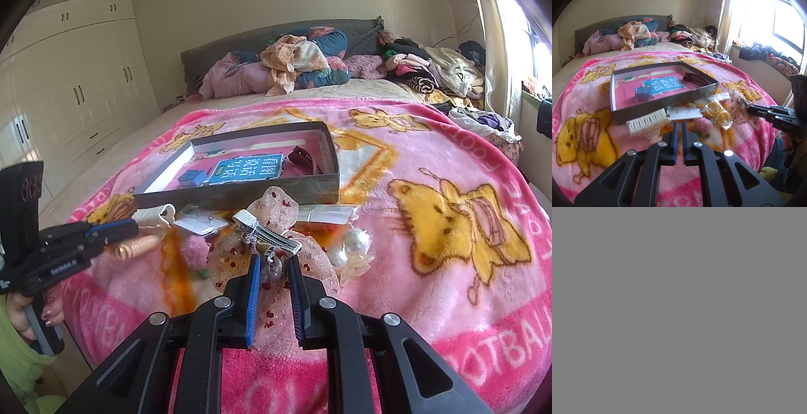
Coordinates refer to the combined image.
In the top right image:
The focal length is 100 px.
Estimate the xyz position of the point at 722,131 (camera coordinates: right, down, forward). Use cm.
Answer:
(9.7, 6.8, 20.1)

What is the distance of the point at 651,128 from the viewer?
15.2 centimetres

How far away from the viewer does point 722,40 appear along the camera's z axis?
5.001ft

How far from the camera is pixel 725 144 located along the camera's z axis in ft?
0.57

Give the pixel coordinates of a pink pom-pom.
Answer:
(702, 125)

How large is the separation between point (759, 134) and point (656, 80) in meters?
0.36

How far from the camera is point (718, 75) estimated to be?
1.473 ft

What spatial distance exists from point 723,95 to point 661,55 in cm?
52.3

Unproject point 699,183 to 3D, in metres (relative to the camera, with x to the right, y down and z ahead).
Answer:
(0.033, 0.130, 0.113)

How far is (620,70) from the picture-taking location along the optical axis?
0.30 meters

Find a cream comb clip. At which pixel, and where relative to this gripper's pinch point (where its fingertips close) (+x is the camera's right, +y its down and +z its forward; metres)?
(647, 123), offset (-0.051, 0.002, 0.020)

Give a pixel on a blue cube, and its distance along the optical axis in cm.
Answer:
[643,94], 22.2 cm

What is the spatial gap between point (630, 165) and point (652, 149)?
0.02 meters

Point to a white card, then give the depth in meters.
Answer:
[684,113], 0.205 meters

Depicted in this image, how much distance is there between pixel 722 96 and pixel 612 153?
30.2 centimetres

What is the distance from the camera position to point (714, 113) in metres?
0.23

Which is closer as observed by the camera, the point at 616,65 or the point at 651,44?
the point at 616,65

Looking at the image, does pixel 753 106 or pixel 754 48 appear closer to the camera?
pixel 753 106

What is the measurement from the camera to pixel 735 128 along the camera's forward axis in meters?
0.21

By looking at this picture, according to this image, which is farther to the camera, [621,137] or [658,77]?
[658,77]

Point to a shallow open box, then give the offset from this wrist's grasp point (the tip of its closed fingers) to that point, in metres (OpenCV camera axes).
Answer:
[661,102], offset (-0.035, -0.033, 0.066)

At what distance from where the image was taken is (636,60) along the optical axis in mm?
497
